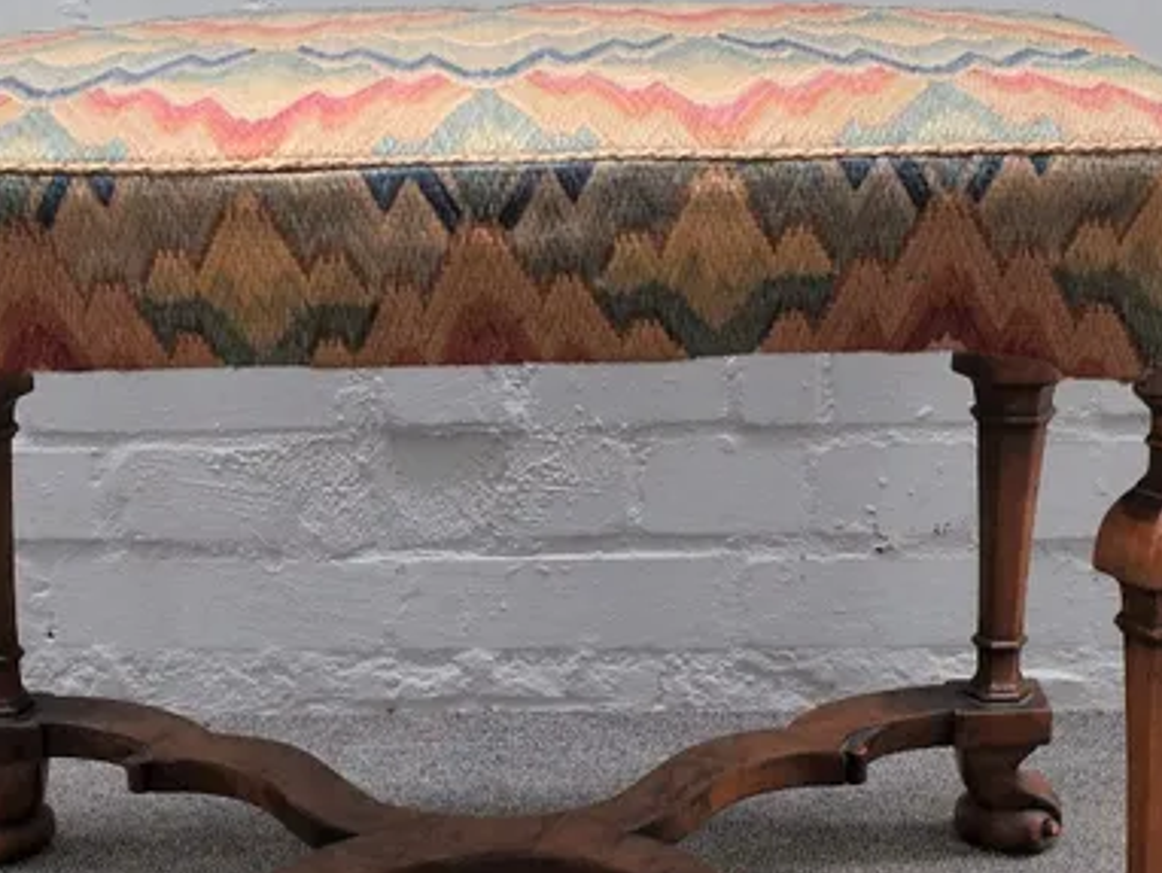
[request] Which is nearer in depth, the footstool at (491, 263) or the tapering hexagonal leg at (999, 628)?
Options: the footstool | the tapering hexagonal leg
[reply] the footstool
